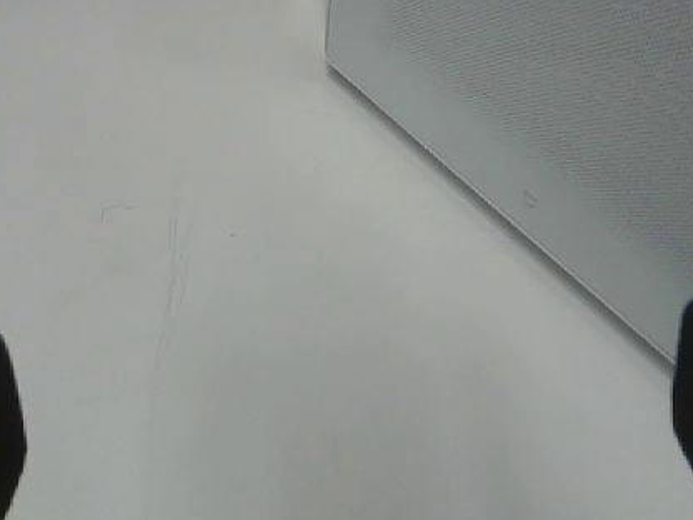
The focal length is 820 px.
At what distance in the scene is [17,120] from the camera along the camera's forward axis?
0.493 m

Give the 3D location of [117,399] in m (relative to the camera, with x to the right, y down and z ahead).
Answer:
(-0.106, 0.064, 0.393)

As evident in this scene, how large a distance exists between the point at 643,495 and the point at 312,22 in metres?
0.365

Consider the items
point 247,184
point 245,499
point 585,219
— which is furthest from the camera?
point 247,184

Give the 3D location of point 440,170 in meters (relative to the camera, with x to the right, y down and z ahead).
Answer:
(0.057, -0.054, 0.494)

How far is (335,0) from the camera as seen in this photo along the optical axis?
0.484 meters

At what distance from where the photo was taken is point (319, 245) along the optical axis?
1.488 ft

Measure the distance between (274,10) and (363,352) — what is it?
0.280m

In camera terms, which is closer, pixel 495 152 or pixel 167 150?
pixel 495 152

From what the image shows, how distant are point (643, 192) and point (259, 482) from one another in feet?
0.701

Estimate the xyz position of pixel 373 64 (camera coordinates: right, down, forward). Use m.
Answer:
(0.017, -0.118, 0.488)

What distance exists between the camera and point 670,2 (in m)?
0.305

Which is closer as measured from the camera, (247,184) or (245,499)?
(245,499)

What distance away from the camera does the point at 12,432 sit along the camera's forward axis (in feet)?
0.402

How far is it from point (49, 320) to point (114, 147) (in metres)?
0.120

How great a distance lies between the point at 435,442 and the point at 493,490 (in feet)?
0.107

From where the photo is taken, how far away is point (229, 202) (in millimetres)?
467

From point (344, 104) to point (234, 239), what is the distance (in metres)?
0.128

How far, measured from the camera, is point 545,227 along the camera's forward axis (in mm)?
445

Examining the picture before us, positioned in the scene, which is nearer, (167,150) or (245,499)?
(245,499)

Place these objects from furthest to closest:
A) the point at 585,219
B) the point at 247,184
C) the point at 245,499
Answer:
the point at 247,184
the point at 585,219
the point at 245,499

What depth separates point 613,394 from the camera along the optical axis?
41.3 centimetres

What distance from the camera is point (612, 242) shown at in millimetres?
405
